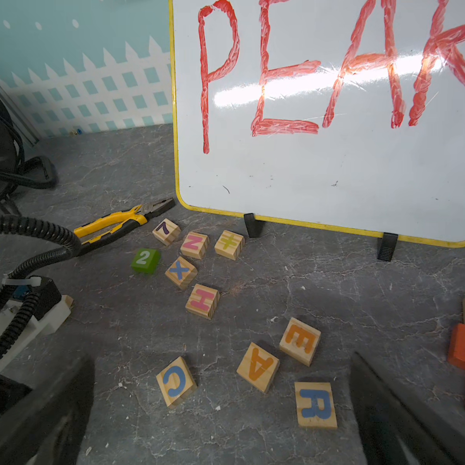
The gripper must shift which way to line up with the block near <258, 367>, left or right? right
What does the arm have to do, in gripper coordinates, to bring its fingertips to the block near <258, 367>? 1.3 inches right, 5.2 inches down and 4.0 inches forward
